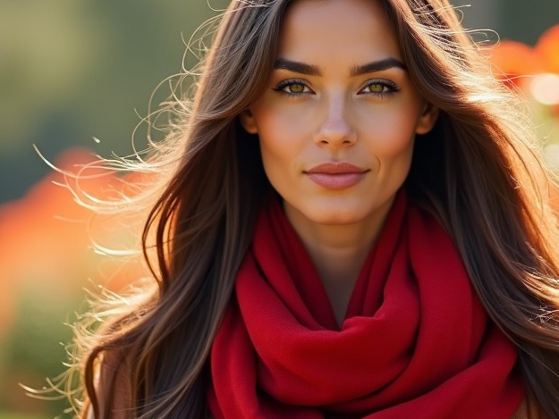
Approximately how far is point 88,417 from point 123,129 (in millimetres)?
21541

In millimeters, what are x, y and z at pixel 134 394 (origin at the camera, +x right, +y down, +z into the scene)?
(-319, 408, 2506)

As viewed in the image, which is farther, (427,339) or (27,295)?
(27,295)

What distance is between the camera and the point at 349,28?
7.74 ft

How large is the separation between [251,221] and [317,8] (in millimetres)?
541

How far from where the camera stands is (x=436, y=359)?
7.66 feet

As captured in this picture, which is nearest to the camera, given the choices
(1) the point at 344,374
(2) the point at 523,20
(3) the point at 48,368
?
(1) the point at 344,374

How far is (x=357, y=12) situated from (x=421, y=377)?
0.77 meters

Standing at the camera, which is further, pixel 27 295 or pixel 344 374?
pixel 27 295

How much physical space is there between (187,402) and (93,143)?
63.9ft

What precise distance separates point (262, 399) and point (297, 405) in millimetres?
80

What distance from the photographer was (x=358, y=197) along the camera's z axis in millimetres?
2399

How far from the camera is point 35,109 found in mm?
23457

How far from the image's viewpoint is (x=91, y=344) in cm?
253

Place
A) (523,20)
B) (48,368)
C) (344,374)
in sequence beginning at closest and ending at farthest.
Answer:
(344,374) < (48,368) < (523,20)

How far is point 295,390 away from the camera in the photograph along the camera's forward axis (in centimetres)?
233

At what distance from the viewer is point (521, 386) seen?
2.39 m

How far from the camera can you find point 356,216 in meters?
2.41

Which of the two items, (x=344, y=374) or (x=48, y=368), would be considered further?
(x=48, y=368)

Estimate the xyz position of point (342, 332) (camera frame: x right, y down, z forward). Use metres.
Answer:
(0.13, 0.25, 2.33)

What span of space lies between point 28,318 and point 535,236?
5.96 m

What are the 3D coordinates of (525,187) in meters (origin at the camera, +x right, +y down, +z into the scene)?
(0.56, -0.05, 2.56)

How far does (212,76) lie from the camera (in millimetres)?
2506
